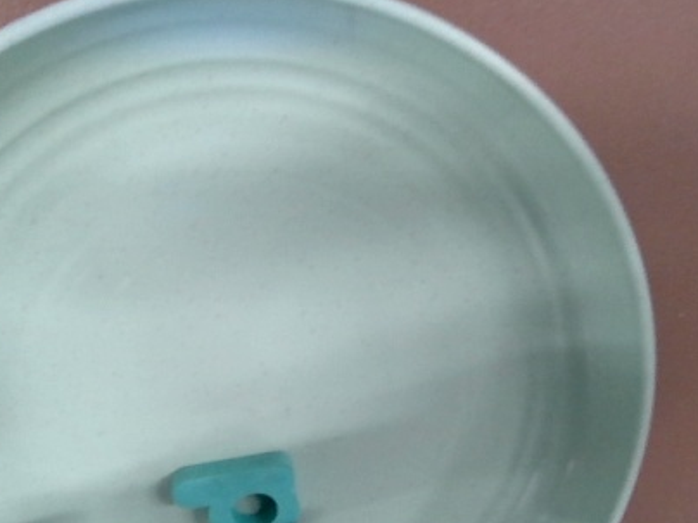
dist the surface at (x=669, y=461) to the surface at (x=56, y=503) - 18.1 centimeters
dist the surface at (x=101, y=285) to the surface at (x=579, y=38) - 13.4 centimeters
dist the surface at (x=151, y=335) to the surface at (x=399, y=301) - 6.3 centimeters
